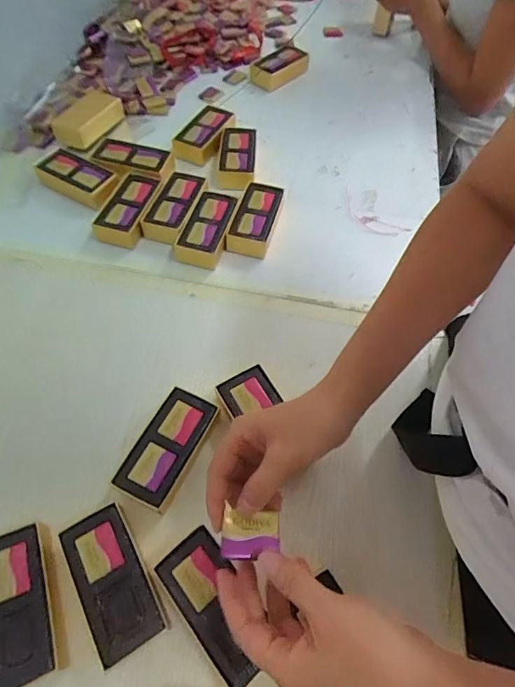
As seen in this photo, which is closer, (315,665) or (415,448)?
(315,665)

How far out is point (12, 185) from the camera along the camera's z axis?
0.624 m

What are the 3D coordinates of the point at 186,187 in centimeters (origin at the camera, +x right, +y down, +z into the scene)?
(-10.0, -21.9, 59.1)

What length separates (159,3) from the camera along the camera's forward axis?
0.907m

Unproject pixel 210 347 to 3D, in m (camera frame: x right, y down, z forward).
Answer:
(-0.056, 0.005, 0.502)

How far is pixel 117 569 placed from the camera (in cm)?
35.4

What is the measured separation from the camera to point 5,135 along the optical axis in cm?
66.9

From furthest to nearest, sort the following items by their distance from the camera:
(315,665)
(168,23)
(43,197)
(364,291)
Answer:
(168,23) → (43,197) → (364,291) → (315,665)

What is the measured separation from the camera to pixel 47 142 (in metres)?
0.687

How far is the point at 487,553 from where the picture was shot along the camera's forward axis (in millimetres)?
298

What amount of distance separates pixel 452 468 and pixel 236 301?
317 mm

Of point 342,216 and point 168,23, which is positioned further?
point 168,23

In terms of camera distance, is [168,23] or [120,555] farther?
[168,23]

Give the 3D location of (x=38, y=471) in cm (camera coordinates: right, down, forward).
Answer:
(-22.1, 12.9, 42.3)

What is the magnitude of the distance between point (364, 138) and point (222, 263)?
1.233ft

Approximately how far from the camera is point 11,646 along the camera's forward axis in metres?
0.327

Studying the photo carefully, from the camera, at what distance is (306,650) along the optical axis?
0.750 ft

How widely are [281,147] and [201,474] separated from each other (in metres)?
0.529

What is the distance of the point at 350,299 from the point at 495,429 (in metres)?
0.303

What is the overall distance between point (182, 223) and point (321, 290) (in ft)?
0.674

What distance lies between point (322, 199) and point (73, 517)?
53.3cm

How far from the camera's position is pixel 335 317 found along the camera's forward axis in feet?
1.744

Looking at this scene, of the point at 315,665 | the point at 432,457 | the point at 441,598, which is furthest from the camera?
the point at 441,598
